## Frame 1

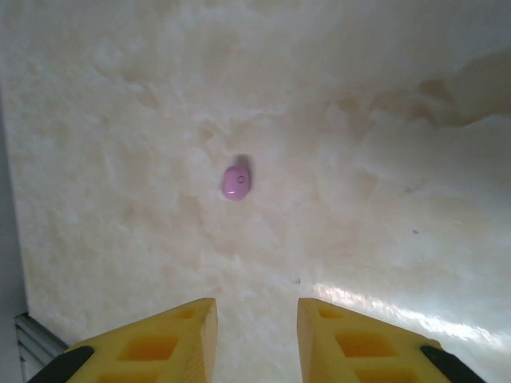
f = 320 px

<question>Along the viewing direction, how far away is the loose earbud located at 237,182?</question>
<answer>Approx. 186 mm</answer>
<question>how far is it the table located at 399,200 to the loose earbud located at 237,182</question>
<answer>Approx. 88 mm</answer>
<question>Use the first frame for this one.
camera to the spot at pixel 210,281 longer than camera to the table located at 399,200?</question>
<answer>Yes</answer>
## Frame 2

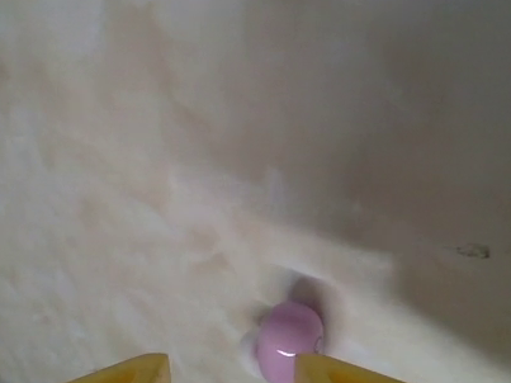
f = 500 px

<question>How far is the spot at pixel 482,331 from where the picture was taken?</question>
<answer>Approx. 97 mm</answer>
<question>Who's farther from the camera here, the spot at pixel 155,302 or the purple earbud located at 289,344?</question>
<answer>The spot at pixel 155,302</answer>
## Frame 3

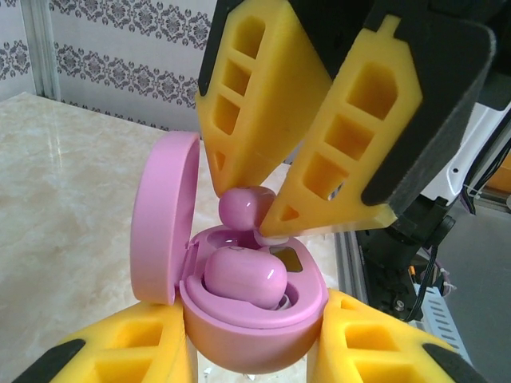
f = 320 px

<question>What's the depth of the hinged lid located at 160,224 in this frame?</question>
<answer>Approx. 68 mm</answer>
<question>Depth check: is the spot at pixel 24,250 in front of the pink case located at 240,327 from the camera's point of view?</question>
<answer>No</answer>
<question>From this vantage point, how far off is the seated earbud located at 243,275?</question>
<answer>Approx. 76 mm</answer>
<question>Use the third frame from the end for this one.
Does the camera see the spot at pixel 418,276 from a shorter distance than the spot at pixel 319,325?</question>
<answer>No</answer>
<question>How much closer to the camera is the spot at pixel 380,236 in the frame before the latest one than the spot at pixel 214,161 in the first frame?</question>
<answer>105 mm</answer>
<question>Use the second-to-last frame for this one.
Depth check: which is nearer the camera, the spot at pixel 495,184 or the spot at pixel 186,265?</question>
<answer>The spot at pixel 495,184</answer>
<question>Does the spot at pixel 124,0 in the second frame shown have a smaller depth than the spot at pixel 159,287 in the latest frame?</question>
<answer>No</answer>
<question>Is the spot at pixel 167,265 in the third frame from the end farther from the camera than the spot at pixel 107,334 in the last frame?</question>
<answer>Yes</answer>
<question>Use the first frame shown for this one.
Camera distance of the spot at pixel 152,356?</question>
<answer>Approx. 72 mm</answer>
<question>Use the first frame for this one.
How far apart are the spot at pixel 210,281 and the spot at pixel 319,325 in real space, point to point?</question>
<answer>Approx. 166 mm</answer>
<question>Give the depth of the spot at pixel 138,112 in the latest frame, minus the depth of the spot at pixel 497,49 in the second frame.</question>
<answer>686 mm</answer>
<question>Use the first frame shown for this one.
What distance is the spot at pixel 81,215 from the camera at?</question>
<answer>Approx. 326 mm</answer>
